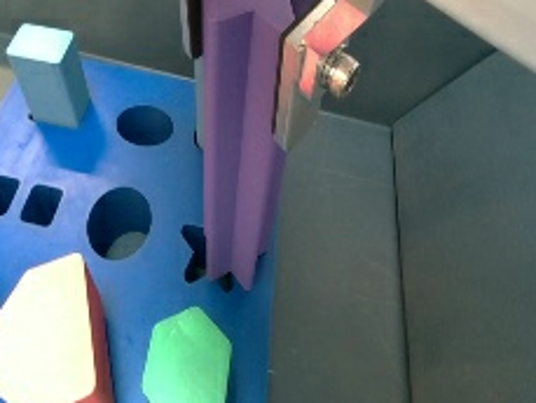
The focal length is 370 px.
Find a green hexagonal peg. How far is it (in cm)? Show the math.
Pixel: (188, 369)
Edges: (146, 373), (225, 383)
Size in the image = sqrt((225 - 146)^2 + (383 - 373)^2) = 80 px
Physical size ≈ 3.5 cm
Distance from the camera = focal length * physical size / size in the image = 370 * 3.5 / 80 = 16.2 cm
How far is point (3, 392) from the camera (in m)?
0.152
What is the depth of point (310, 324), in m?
0.272
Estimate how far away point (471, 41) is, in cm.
31.8
